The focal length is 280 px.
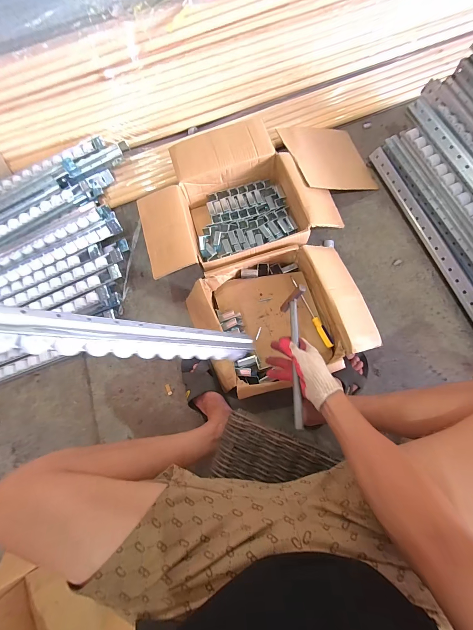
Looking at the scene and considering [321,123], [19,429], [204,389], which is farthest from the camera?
[321,123]

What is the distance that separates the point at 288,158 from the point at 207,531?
91.2 centimetres

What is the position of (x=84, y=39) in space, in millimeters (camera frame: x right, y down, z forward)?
(-567, -1032, 1040)

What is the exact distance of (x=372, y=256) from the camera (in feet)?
2.796

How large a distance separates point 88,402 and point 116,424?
10.4 cm

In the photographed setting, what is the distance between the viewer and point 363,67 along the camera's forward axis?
3.597ft

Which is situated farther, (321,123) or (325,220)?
(321,123)

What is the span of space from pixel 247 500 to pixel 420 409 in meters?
0.340

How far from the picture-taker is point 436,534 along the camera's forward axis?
1.013ft

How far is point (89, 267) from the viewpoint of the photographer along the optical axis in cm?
82.8

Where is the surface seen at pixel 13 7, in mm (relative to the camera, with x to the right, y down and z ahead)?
(-898, -1243, 1122)

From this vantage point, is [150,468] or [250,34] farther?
[250,34]

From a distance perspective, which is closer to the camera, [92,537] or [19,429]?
[92,537]

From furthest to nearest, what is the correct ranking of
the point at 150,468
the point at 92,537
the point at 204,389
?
the point at 204,389
the point at 150,468
the point at 92,537

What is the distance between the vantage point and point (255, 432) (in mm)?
554

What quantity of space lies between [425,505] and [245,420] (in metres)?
0.311

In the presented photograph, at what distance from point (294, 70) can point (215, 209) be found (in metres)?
0.698

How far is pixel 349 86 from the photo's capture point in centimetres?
107.8

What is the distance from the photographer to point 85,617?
0.674m

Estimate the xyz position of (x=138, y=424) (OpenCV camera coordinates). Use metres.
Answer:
(-0.272, 0.304, 0.773)

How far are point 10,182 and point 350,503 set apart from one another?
1.268 m

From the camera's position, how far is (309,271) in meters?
0.742

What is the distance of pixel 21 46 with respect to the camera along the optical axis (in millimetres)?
1041
